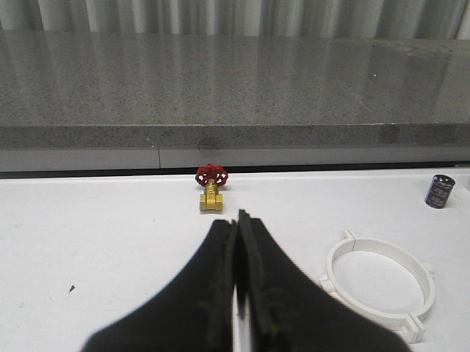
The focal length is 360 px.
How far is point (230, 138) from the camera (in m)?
0.58
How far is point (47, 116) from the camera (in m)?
0.57
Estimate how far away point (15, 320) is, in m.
0.38
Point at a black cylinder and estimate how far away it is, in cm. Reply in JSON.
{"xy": [439, 191], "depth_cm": 54.1}
